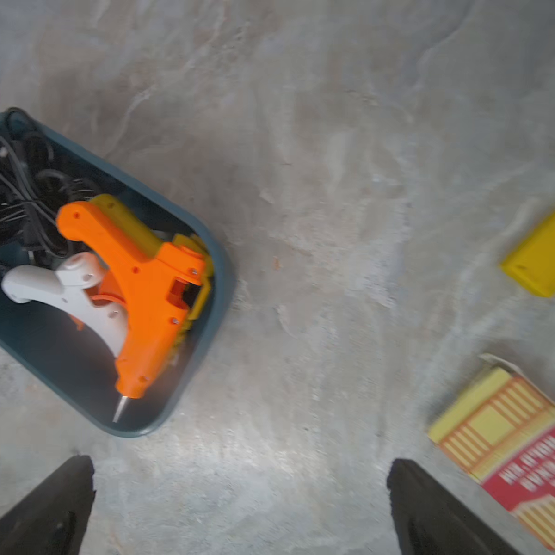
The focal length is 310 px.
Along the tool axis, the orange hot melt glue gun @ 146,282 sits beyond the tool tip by 5.0 inches.
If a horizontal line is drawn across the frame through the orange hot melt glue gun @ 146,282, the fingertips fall below it.
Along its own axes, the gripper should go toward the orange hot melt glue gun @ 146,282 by 2.5 inches left and 0.0 inches up.
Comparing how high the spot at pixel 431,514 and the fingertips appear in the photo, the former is lower.
